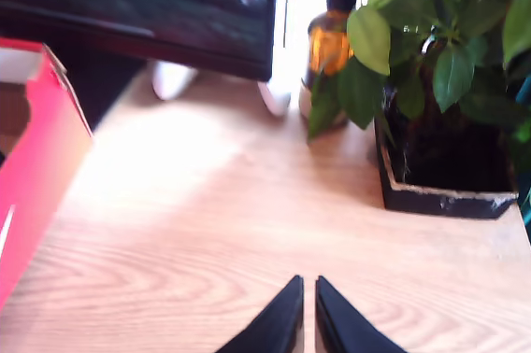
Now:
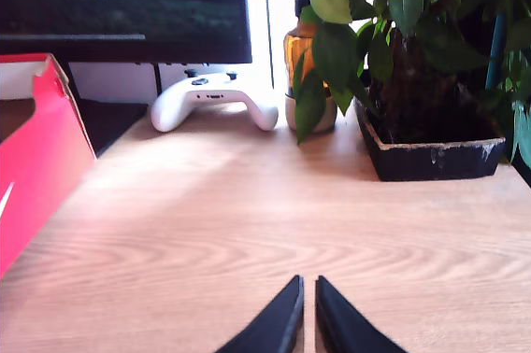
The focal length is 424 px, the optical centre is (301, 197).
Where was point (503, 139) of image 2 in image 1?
[516, 195]
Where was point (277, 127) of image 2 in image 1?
[288, 111]
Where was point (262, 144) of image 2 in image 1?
[270, 133]
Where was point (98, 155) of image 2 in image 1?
[95, 130]
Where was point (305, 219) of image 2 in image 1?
[306, 253]
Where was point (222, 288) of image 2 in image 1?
[221, 333]
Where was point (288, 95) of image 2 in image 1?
[304, 84]
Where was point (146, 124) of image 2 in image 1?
[146, 84]
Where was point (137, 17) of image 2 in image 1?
[146, 12]
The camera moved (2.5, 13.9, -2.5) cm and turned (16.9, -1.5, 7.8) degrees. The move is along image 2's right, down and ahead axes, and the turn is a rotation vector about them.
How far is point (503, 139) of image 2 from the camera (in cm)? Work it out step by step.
Match in image 1: (516, 195)
Lens distortion: small
Corrected for the turn = (516, 195) rotated by (-16.9, 1.5, -7.8) degrees = (544, 292)
Parallax in y = 292 - 139 = 153 px
Pixels from centre = 292 - 197 = 95 px
Depth = (focal length * move down - pixels from centre * move ahead) / parallax = (424 * 13.9 - 95 * (-2.5)) / 153 = (5893.6 - (-237.5)) / 153 = 6131.1 / 153 = 40.1 cm
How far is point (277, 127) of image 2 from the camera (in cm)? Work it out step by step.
Match in image 1: (288, 111)
Lens distortion: small
Corrected for the turn = (288, 111) rotated by (-16.9, 1.5, -7.8) degrees = (296, 239)
Parallax in y = 239 - 127 = 112 px
Pixels from centre = 239 - 197 = 42 px
Depth = (focal length * move down - pixels from centre * move ahead) / parallax = (424 * 13.9 - 42 * (-2.5)) / 112 = (5893.6 - (-105)) / 112 = 5998.6 / 112 = 53.6 cm
